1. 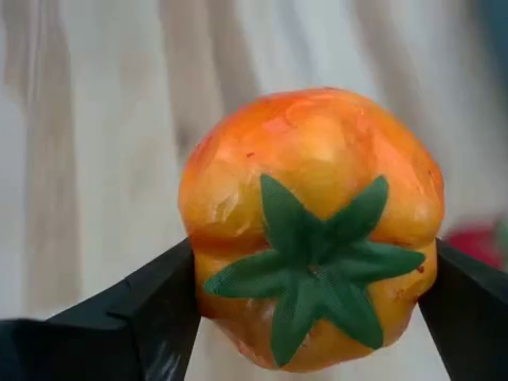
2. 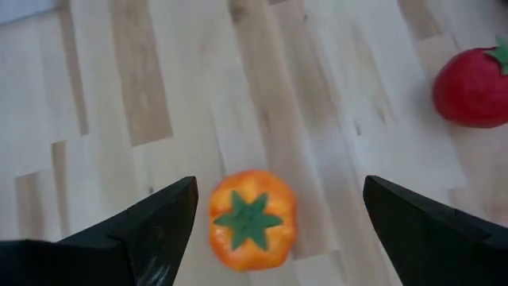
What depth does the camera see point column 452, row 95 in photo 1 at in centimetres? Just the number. 26.9
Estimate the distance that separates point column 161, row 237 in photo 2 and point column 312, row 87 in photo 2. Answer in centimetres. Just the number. 22.2
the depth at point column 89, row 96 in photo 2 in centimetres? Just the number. 27.9
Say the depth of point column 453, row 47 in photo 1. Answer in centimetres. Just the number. 28.1
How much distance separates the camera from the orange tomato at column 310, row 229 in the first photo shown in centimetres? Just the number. 7.4
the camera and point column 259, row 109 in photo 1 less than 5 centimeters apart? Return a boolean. False
